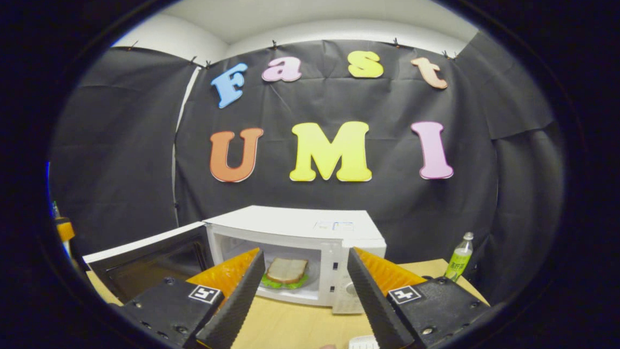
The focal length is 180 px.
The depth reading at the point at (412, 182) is six hundred forty-nine millimetres.
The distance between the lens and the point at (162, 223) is seven hundred eighty-one millimetres.
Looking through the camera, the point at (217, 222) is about three hundred eighty-seven millimetres away.
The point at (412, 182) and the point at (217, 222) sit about seven hundred thirty-three millimetres from each other.
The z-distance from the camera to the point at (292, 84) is seven hundred eighty-four millimetres.
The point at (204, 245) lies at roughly three hundred thirty-eight millimetres from the camera.
